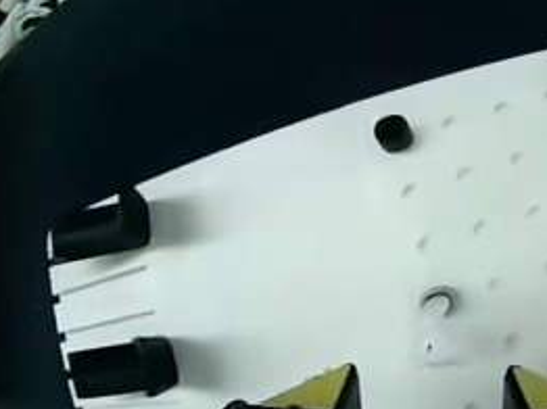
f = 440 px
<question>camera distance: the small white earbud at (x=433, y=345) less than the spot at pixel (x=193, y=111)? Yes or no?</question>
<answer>yes</answer>
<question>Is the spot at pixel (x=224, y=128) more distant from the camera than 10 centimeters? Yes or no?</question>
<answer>yes</answer>
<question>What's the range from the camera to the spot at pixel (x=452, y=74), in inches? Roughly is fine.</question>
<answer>6 inches</answer>
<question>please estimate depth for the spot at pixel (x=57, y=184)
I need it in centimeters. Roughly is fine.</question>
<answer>25 centimeters</answer>
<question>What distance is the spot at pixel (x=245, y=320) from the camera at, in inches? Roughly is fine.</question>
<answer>7 inches</answer>
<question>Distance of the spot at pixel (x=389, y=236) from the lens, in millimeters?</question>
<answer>149 millimeters</answer>
